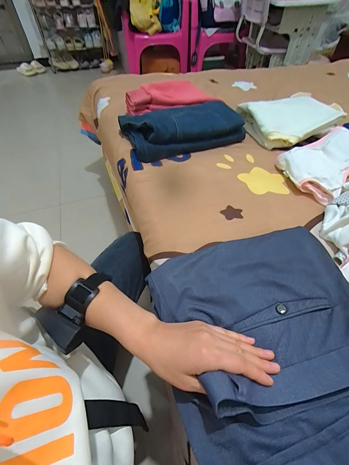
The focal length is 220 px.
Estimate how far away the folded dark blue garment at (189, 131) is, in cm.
64.4
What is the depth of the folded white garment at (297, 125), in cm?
68.0
